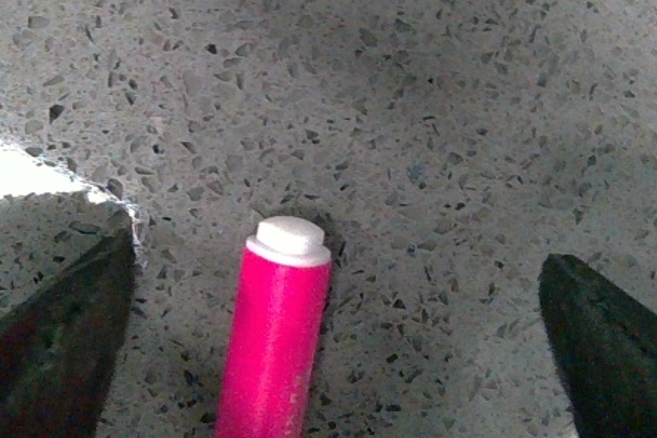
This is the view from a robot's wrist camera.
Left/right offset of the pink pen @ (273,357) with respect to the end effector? Something like 1.1 cm to the left.
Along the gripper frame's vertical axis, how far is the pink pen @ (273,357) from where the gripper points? Should be 0.9 cm down.
